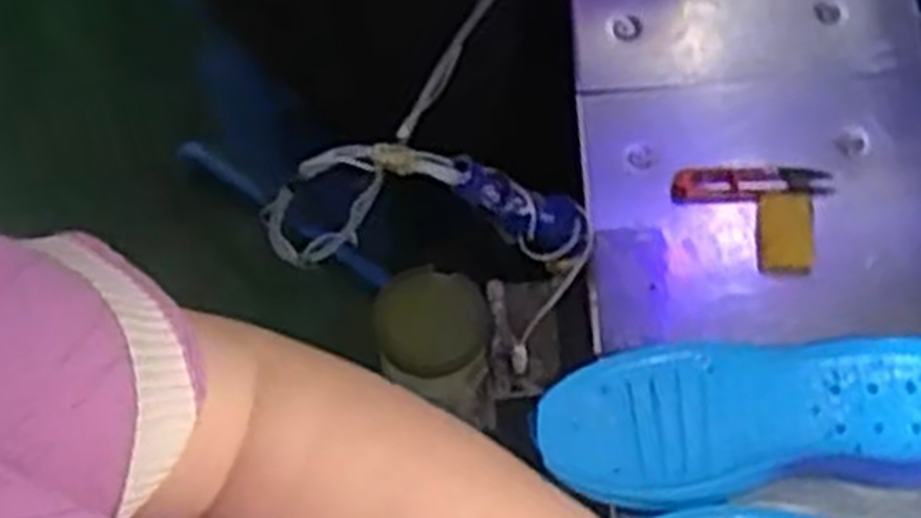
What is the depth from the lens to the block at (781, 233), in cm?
76.7
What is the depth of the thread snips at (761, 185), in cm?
78.2
